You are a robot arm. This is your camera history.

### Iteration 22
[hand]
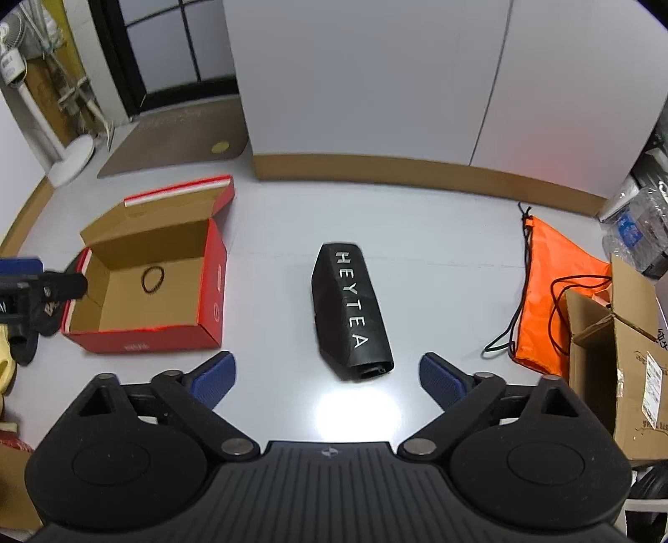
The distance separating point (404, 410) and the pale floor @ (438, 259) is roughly 0.297 m.
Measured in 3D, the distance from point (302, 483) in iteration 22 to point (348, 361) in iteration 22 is 0.376 m.

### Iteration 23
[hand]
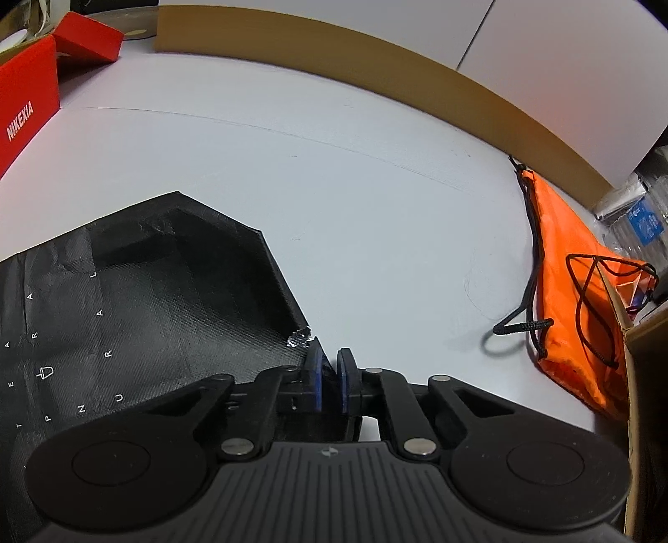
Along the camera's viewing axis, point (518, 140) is 0.432 m out.
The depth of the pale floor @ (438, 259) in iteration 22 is 0.578 m.
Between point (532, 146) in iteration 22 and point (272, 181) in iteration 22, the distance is 0.609 m.
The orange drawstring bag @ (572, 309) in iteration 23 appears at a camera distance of 0.257 m.
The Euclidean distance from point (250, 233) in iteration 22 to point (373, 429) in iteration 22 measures 0.445 m.
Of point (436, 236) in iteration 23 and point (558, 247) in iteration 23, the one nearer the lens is point (436, 236) in iteration 23.
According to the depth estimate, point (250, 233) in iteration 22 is 0.625 m from the camera.
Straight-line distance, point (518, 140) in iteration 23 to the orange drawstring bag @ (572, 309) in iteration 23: 0.340 m.
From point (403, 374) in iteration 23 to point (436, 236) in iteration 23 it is 0.133 m.
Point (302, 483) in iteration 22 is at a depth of 0.046 m.
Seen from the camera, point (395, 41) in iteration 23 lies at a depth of 0.334 m.
